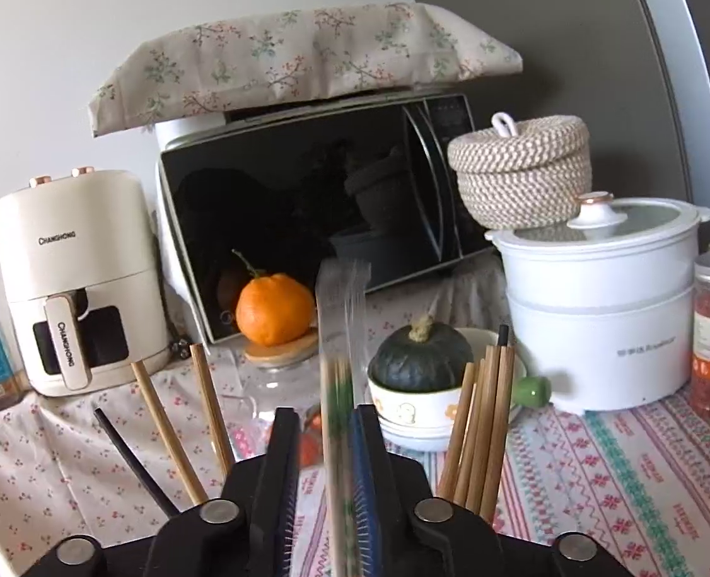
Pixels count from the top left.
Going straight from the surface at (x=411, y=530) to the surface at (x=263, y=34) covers 22.7 in.
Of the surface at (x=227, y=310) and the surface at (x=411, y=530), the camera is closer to the surface at (x=411, y=530).
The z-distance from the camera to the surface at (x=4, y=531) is 16.9 in.
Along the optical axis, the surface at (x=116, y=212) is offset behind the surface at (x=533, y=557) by 19.2 in.
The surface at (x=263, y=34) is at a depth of 20.0 in.
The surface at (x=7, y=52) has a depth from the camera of 24.8 in.
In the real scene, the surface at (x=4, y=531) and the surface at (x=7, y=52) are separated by 33.9 in, point to point.
